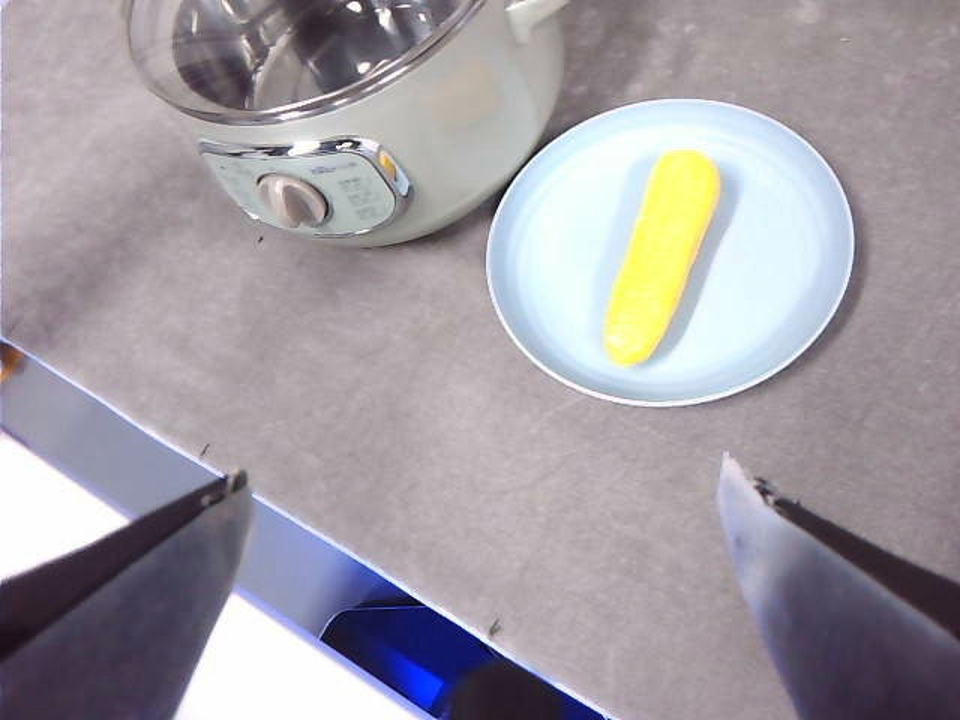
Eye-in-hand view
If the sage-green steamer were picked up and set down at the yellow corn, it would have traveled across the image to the right.
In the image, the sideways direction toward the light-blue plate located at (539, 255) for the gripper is right.
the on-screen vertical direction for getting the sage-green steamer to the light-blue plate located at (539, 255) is down
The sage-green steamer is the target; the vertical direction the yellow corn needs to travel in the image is up.
